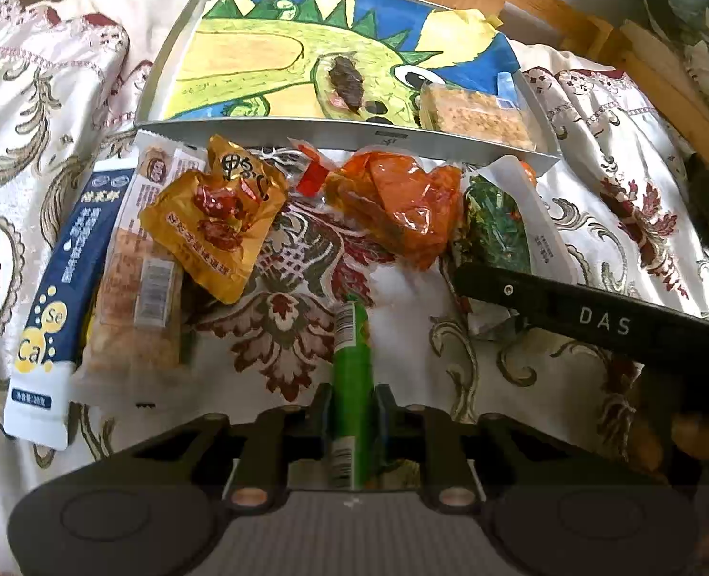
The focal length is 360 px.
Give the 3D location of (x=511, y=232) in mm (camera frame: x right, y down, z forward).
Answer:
(87, -31, 180)

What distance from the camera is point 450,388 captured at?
0.561ft

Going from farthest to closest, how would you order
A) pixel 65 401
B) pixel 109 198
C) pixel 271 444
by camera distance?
pixel 109 198 > pixel 65 401 > pixel 271 444

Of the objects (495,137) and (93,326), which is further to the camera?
(495,137)

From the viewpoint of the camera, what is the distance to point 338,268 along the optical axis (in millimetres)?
200

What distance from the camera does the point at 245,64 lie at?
26.7 centimetres

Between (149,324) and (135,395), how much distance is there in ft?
0.10

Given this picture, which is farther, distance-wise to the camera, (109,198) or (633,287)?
(633,287)

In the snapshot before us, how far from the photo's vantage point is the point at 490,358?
0.587 feet

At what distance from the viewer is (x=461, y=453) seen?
0.237 ft

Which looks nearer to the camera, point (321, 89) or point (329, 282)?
point (329, 282)

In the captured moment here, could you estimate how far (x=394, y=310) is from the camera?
0.638ft

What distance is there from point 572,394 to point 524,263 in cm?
7.7

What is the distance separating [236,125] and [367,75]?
15.2 centimetres

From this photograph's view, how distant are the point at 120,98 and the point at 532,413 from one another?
1.233 feet

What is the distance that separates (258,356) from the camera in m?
0.16

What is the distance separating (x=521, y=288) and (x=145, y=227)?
0.15 m

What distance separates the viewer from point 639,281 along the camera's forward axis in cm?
25.4

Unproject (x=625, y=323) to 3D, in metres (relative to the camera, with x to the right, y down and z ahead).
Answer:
(0.087, 0.010, 0.089)

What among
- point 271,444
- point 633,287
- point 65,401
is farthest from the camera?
point 633,287

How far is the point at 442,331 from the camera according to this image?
0.618 ft

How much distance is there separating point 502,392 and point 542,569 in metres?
0.14

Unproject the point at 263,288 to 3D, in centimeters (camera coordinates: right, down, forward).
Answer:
(-4.7, 0.0, 17.9)
